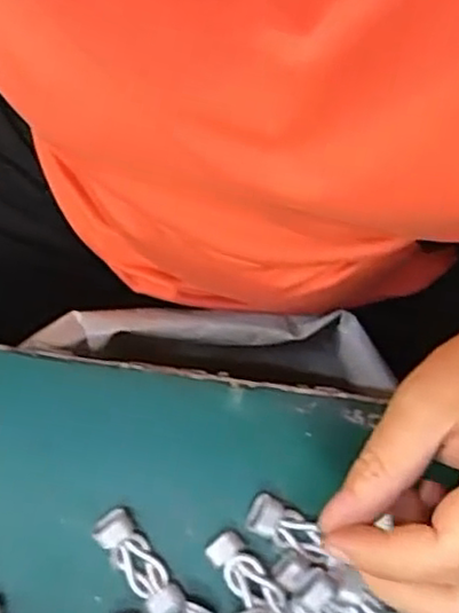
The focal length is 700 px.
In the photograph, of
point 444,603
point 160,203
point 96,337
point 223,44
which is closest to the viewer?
point 223,44

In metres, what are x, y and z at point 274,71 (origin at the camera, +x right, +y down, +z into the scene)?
(0.013, -0.070, 0.206)

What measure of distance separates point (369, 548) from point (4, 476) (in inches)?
6.19

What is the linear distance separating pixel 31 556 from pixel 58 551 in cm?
1.1

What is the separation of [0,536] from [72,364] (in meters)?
0.08

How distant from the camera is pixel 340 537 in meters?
0.24

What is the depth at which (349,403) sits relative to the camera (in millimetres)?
313

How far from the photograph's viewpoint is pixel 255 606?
28.0 cm

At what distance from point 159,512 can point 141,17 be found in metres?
0.20

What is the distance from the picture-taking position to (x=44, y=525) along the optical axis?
0.975 feet

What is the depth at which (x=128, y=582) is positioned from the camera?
0.29 metres

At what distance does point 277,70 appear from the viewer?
0.20 m

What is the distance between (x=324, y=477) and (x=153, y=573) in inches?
3.18

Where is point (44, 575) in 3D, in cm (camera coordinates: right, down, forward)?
(-7.6, 10.9, 29.2)

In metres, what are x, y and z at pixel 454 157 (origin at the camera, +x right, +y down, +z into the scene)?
(0.074, -0.049, 0.230)

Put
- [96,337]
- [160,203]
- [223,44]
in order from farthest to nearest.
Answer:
[96,337] > [160,203] > [223,44]

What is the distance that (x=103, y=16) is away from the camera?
20.0 centimetres

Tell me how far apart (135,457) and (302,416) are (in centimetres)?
7.5

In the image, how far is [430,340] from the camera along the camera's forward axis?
0.47 metres

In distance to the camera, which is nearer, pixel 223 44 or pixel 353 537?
pixel 223 44

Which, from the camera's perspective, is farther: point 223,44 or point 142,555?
point 142,555

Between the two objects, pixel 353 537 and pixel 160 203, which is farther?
pixel 160 203

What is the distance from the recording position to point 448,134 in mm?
222
